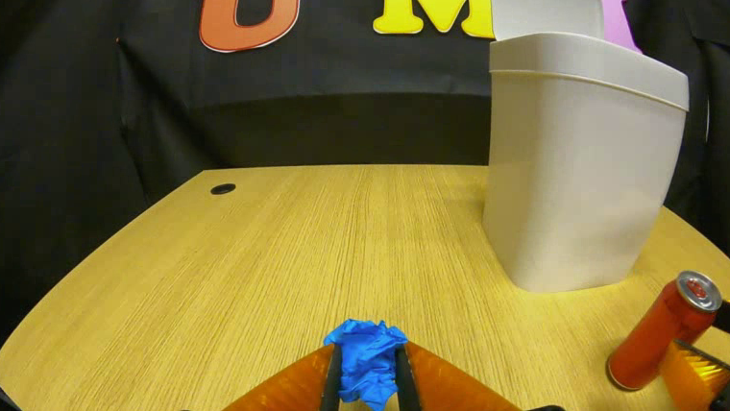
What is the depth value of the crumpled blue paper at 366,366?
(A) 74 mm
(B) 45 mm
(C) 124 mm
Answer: (C)
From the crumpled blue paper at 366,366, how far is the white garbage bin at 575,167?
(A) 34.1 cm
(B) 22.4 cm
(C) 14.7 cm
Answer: (B)
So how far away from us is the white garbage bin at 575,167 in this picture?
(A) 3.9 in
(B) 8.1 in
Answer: (B)
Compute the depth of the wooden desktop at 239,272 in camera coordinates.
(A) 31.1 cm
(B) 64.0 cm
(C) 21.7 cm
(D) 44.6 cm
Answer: (A)
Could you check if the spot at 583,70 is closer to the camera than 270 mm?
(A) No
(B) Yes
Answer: (B)
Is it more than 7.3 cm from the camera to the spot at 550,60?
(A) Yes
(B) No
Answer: (A)
